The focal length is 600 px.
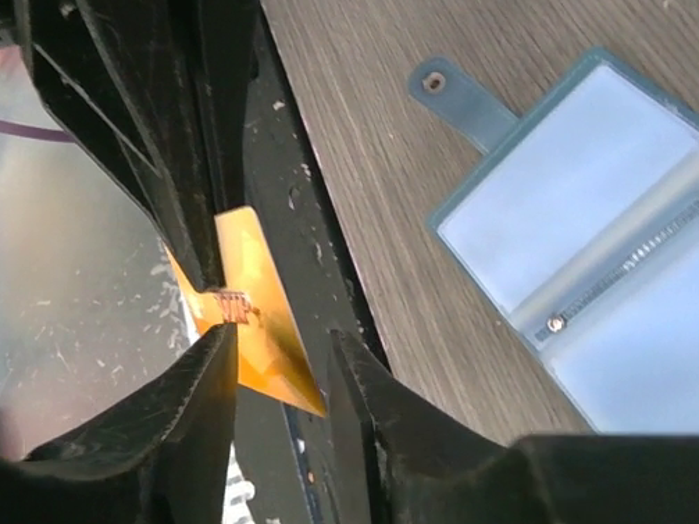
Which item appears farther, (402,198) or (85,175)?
(85,175)

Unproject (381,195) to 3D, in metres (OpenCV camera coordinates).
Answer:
(0.016, -0.035, 0.318)

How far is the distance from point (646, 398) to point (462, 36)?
0.188 m

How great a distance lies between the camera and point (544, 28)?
0.281 meters

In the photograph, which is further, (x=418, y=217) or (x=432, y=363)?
(x=418, y=217)

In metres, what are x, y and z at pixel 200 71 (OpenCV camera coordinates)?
(-0.035, -0.044, 0.137)

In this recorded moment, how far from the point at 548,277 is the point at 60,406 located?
0.399 metres

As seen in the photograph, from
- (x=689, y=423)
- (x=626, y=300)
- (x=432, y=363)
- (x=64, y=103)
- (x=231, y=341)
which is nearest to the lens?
(x=231, y=341)

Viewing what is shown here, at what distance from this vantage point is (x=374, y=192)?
1.054 feet

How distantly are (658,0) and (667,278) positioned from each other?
115mm

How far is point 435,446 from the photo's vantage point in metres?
0.076

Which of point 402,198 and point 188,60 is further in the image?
point 402,198

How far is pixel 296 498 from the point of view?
0.309 m

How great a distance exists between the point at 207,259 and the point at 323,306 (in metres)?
0.173

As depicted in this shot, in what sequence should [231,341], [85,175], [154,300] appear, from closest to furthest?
[231,341]
[154,300]
[85,175]

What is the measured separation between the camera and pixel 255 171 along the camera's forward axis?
382 millimetres

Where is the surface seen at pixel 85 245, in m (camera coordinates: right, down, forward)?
(-0.224, -0.014, 0.490)

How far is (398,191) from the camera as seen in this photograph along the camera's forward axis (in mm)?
312

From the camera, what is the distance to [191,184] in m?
0.147

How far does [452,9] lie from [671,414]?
21.5 centimetres

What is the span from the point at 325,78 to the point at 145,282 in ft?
0.640

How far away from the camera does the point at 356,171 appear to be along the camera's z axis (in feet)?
1.086

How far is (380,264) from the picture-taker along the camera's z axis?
0.310m
